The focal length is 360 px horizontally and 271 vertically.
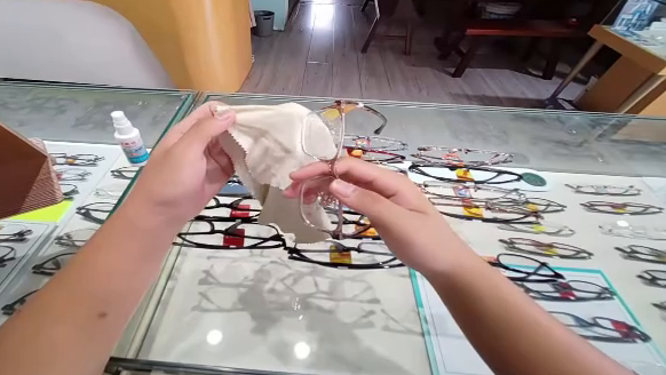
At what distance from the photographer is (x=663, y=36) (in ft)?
6.31

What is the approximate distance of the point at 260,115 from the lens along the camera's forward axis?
27.4 cm

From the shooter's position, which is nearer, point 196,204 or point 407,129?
point 196,204

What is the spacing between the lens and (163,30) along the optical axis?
1.61 m

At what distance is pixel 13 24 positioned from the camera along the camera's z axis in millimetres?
1516

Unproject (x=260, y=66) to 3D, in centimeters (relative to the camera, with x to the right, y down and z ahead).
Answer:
(-51.5, -113.7, 233.8)

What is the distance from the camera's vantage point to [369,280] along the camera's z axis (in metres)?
0.65

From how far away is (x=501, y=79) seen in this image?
9.237 ft

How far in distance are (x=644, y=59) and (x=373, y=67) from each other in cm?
150.0

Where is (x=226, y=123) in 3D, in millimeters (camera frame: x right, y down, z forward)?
(-84, -66, 266)

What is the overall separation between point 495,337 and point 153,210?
0.27 meters

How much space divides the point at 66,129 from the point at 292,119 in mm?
890

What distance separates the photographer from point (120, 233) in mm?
259

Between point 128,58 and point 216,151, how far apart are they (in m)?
1.95

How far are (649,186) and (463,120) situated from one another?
1.395 ft

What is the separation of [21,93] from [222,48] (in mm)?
1094

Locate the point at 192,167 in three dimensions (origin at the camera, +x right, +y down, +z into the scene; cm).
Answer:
(-10.7, -2.0, 26.0)

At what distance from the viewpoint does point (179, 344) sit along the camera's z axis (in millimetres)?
535

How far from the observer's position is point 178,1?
1.48 m
